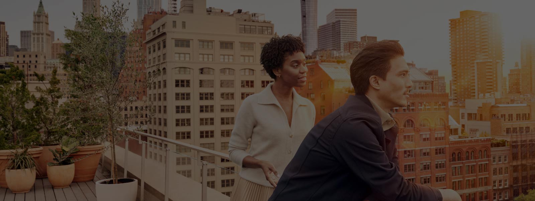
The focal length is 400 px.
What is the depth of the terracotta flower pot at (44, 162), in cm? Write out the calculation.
Edge pixels: (51, 145), (36, 177)
True size ≈ 42.7 cm
Apparent size = sqrt((51 - 36)^2 + (177 - 145)^2) = 35 px
Depth = focal length * true size / apparent size = 400 * 42.7 / 35 = 488.0 cm
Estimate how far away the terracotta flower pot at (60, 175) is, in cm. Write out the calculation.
Edge pixels: (46, 173), (74, 173)
True size ≈ 29.9 cm
Apparent size = 74 - 46 = 28 px
Depth = focal length * true size / apparent size = 400 * 29.9 / 28 = 427.1 cm
